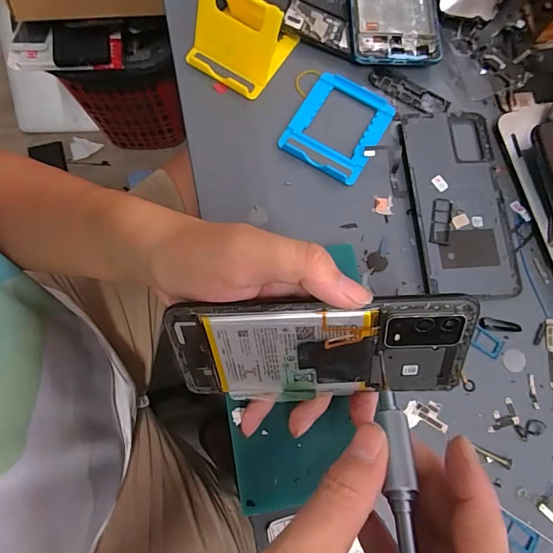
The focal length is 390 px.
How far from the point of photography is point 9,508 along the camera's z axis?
0.25 metres

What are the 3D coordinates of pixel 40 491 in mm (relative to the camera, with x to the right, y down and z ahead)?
(-167, 153, 279)

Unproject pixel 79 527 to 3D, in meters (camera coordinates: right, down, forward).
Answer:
(-0.165, 0.210, 0.331)

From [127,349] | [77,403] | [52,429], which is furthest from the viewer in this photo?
[127,349]

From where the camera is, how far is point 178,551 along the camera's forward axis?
0.43 metres

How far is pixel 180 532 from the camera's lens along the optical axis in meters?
0.45

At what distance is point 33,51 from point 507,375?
88.1cm

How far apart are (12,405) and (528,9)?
535mm

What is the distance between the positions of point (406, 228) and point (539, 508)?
21.7 cm

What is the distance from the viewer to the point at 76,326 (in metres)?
0.39

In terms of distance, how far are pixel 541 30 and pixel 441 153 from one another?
0.497 feet

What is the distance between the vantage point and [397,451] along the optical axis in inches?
6.89

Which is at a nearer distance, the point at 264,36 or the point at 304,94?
the point at 264,36

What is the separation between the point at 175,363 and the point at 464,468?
80.7 centimetres

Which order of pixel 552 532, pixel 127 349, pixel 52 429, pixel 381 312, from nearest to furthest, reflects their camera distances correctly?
pixel 381 312, pixel 552 532, pixel 52 429, pixel 127 349

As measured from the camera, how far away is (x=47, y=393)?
31.3 cm

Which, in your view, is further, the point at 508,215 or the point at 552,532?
the point at 508,215

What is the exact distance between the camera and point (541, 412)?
0.29 metres

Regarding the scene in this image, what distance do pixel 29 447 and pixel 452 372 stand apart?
286 mm

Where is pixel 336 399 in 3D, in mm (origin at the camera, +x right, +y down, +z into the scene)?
(39, 81, 260)

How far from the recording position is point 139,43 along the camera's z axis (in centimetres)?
81.9

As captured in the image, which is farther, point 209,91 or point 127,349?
point 127,349

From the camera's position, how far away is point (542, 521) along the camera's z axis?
0.882 feet
